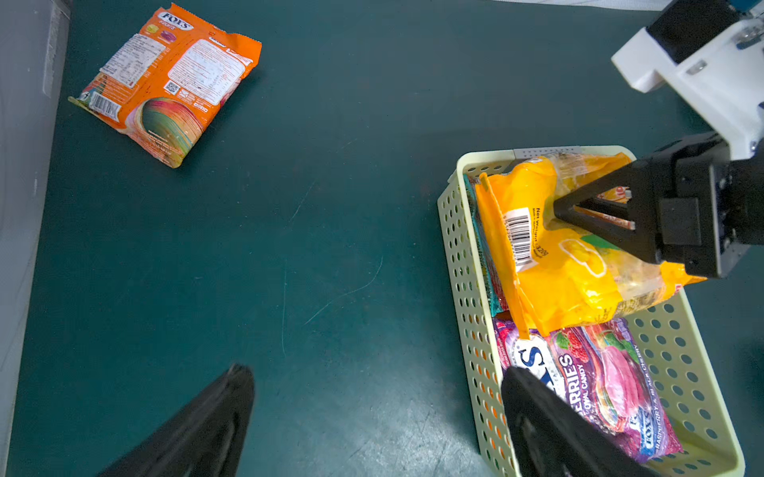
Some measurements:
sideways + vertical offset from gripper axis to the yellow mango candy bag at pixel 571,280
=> 14.4 cm right and 3.2 cm down
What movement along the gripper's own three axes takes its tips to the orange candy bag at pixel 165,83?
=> 23.4 cm left, 9.1 cm up and 27.0 cm forward
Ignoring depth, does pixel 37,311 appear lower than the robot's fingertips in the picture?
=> no
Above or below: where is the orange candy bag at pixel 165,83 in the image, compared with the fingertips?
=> above
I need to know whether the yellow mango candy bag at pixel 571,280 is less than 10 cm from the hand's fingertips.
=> no
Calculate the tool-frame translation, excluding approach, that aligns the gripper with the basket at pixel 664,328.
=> 28.9 cm right and 11.6 cm down
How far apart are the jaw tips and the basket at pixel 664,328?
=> 34.0 cm
